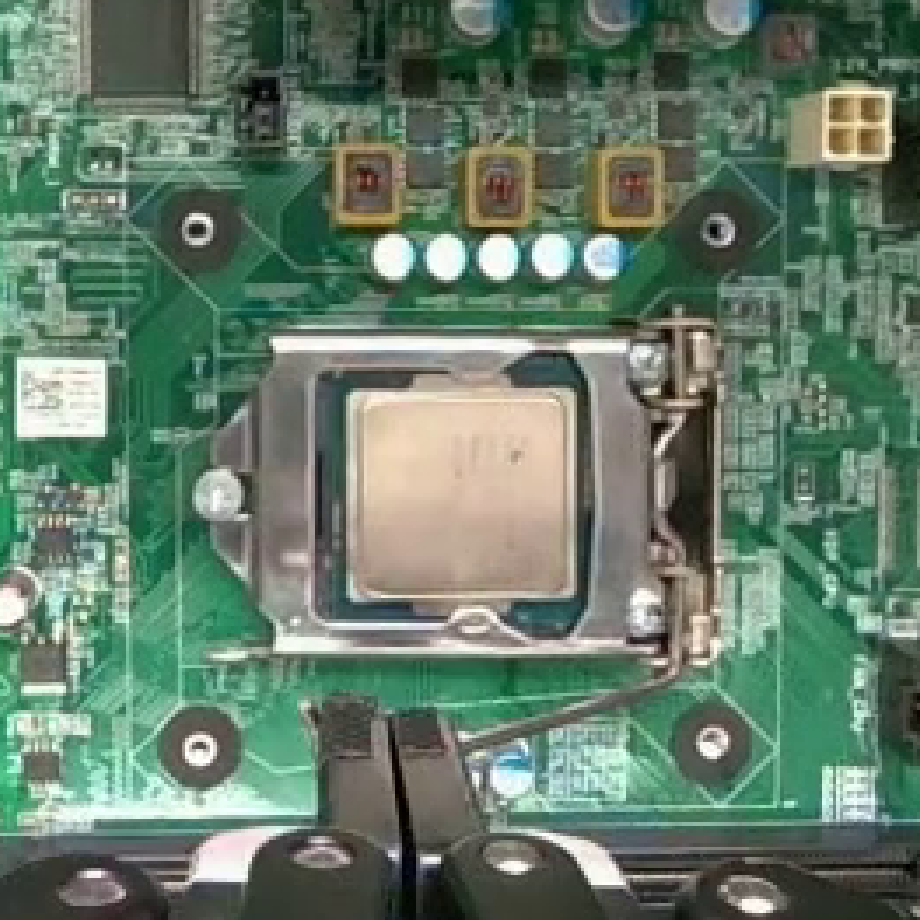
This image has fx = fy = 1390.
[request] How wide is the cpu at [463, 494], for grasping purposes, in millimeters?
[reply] I'd say 33 mm.
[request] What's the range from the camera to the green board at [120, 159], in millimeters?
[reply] Maybe 199 mm.
